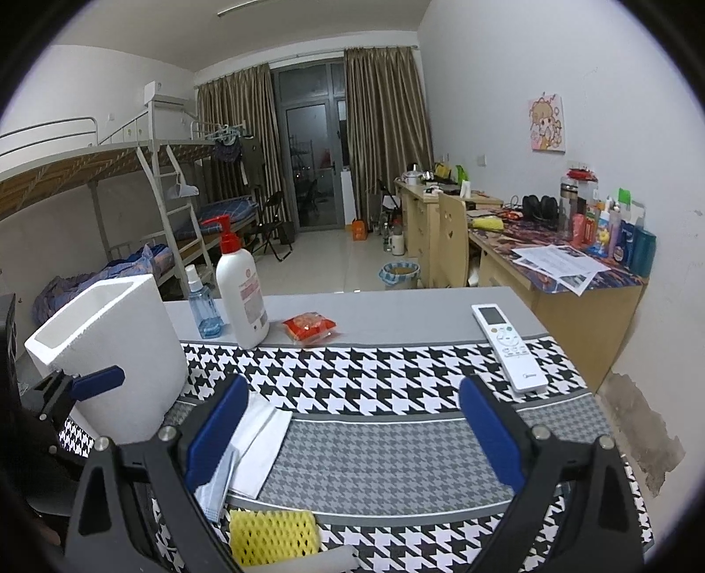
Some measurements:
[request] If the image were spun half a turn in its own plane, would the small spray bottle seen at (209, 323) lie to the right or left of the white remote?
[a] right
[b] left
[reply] [a] right
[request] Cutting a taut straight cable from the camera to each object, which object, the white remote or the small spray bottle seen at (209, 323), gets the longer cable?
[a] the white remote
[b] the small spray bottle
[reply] [b] the small spray bottle
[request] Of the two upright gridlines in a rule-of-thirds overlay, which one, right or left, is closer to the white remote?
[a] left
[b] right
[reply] [b] right
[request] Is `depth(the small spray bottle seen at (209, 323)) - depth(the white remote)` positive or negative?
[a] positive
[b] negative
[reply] [a] positive
